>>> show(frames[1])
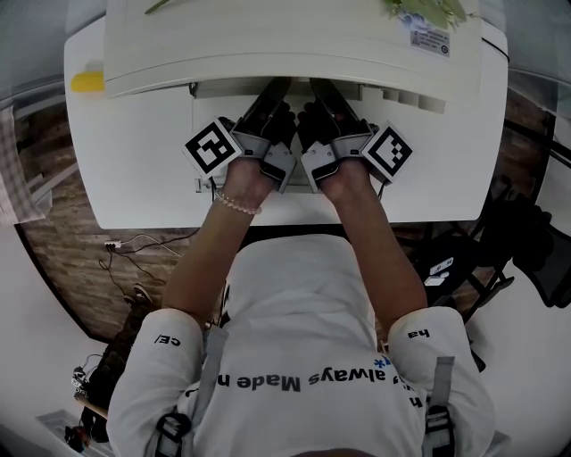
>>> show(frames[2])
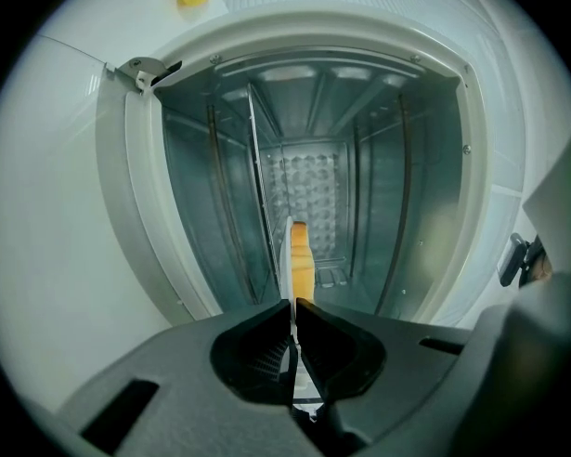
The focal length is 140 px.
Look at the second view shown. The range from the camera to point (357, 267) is 30 centimetres.
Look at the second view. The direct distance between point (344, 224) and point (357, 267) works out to 11 centimetres.
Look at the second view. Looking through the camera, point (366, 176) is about 23 centimetres away.
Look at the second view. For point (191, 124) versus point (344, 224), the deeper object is point (344, 224).
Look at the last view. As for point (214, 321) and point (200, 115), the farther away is point (200, 115).
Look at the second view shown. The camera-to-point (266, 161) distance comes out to 28 centimetres.
